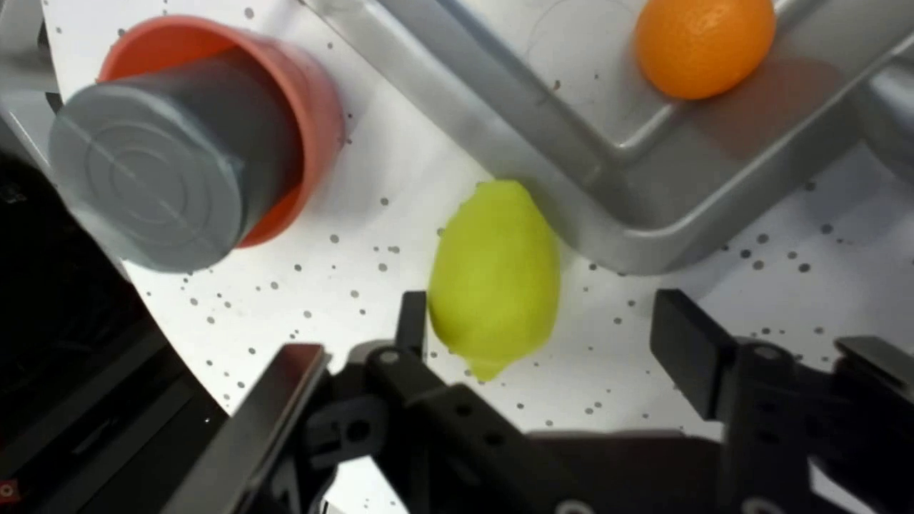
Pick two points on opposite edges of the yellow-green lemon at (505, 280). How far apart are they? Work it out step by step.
Physical size ≈ 3.7 cm
Edges: (430, 280), (559, 280)
Size in pixels = 559 - 430 = 129 px
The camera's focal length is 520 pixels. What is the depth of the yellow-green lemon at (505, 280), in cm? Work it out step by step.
Depth = focal length · physical size / size in pixels = 520 · 3.7 / 129 = 14.9 cm
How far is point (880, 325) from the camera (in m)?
0.161
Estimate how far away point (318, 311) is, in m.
0.198
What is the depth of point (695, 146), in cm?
17.3
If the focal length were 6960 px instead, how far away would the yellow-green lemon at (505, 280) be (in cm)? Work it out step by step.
Depth = focal length · physical size / size in pixels = 6960 · 3.7 / 129 = 199.6 cm
